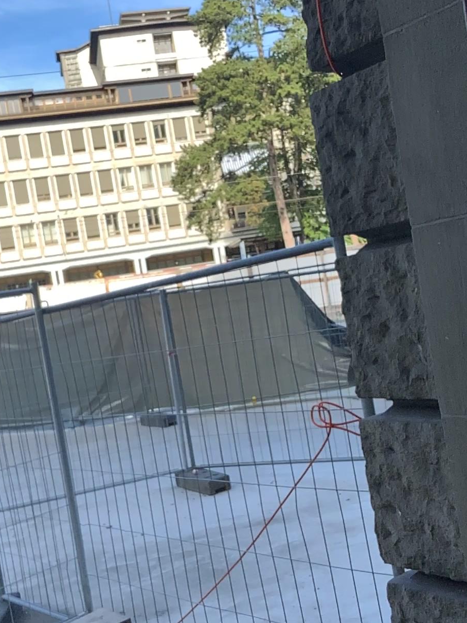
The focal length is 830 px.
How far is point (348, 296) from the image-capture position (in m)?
2.54

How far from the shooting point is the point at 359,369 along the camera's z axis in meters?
2.52

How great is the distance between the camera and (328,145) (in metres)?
2.53

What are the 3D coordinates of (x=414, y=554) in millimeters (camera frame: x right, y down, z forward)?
(527, 709, 2418)

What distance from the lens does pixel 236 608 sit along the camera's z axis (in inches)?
194

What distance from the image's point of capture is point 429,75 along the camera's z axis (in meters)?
2.07

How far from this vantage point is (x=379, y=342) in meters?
2.46

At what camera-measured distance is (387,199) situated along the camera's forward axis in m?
2.34

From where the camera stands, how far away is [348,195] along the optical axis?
2.47 meters

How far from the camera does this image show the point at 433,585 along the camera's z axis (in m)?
2.40
